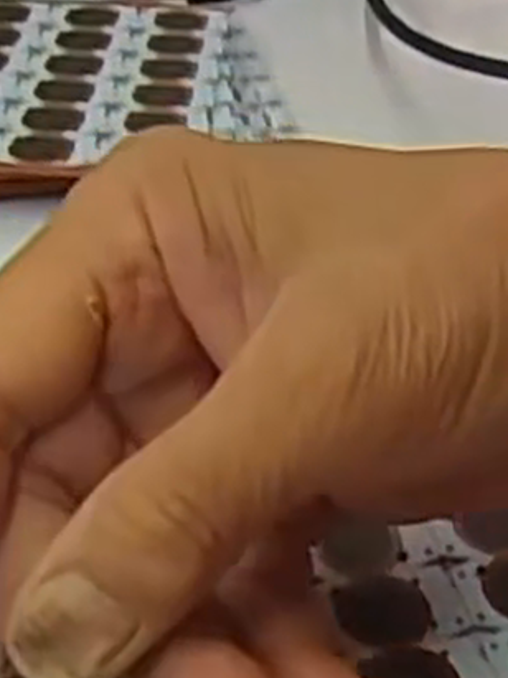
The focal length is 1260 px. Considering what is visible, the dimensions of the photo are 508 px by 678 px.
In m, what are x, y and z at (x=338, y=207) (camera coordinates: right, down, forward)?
(0.013, -0.020, 0.192)

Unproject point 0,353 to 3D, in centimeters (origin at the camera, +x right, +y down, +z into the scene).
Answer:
(-4.0, 0.2, 19.5)

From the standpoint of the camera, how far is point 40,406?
0.659 ft

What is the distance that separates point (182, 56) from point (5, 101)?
0.061 m

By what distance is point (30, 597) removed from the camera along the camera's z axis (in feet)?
0.606

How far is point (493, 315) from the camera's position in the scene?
18.2 cm

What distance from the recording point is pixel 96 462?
0.215 metres

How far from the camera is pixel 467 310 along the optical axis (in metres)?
0.181

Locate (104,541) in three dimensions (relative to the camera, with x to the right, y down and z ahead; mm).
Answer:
(-22, 30, 183)

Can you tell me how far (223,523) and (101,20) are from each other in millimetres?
280

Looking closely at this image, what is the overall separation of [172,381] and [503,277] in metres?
0.059

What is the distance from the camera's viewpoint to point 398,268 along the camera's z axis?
18.3 centimetres

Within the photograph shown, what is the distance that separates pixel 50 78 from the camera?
1.281ft

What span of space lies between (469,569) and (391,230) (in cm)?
9.1

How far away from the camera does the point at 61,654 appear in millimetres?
183

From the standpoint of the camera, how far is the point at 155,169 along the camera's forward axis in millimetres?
200
